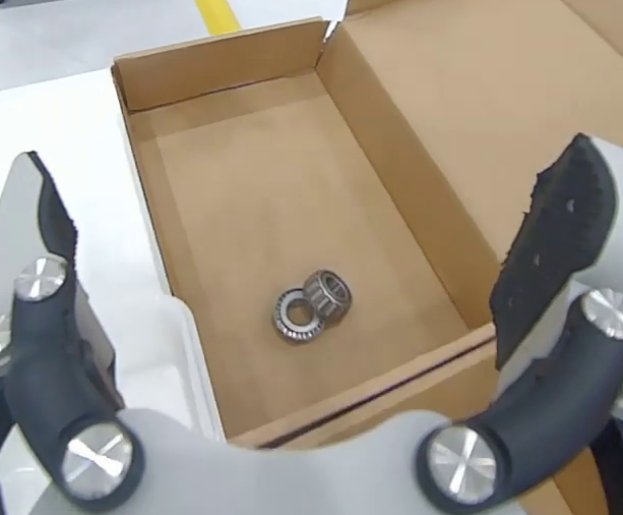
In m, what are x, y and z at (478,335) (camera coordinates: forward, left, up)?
(0.329, -0.104, -0.048)

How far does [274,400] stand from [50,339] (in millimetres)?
294

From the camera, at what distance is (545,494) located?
354 mm

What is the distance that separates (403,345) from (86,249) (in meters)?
0.257

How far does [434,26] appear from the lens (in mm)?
422

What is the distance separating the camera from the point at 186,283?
0.388m

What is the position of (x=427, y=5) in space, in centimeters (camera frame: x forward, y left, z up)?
(43.3, -11.3, 24.0)

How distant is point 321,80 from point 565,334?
44.3 centimetres

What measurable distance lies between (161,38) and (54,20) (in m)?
0.302

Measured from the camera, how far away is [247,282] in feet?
1.288

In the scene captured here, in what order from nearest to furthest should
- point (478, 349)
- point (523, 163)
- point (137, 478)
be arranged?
point (137, 478), point (478, 349), point (523, 163)

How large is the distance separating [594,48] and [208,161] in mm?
360

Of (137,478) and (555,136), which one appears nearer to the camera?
(137,478)

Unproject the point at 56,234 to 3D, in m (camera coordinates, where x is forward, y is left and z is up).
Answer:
(0.096, 0.050, 0.004)

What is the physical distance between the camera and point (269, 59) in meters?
0.447

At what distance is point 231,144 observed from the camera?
0.439 metres

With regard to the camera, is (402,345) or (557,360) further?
(402,345)

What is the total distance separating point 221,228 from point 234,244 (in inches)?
0.73

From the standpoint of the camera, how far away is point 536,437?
0.071m

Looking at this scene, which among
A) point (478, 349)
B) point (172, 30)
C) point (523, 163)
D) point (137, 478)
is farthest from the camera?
point (172, 30)

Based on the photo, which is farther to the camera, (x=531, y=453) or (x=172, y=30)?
(x=172, y=30)

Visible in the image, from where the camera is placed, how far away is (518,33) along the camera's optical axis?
41.2 centimetres

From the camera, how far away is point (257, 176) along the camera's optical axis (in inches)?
16.89
